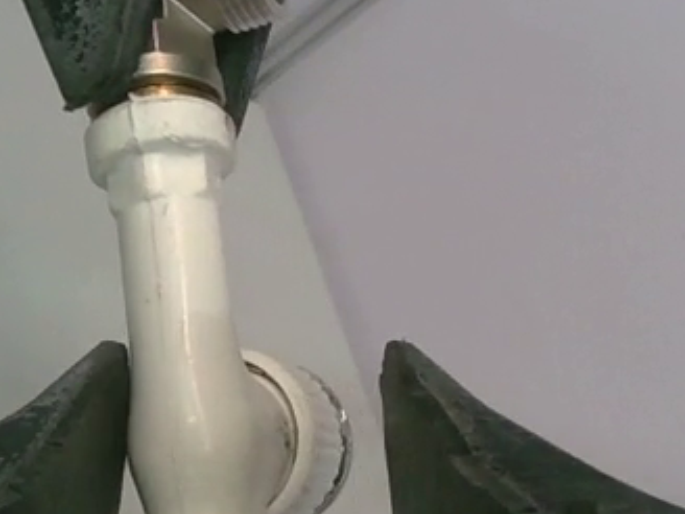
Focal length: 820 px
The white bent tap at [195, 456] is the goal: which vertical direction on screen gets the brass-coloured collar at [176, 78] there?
down
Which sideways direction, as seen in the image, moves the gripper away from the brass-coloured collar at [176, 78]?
right
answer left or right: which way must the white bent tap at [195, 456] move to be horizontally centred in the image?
right
